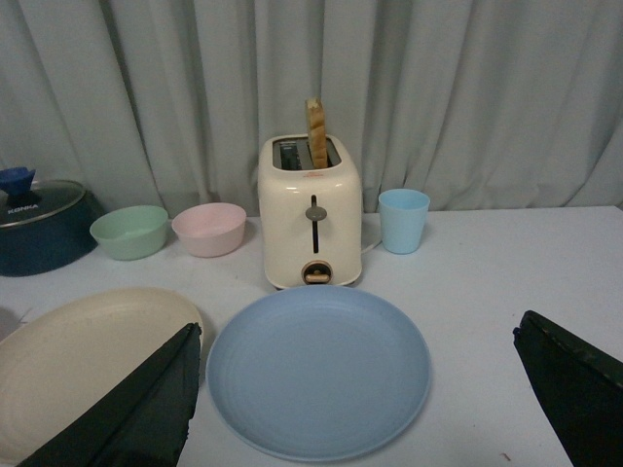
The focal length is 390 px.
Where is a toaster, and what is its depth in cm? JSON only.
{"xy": [310, 206], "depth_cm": 44.6}
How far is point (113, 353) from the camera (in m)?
0.43
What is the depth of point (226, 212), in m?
0.67
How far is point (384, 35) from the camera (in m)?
0.55
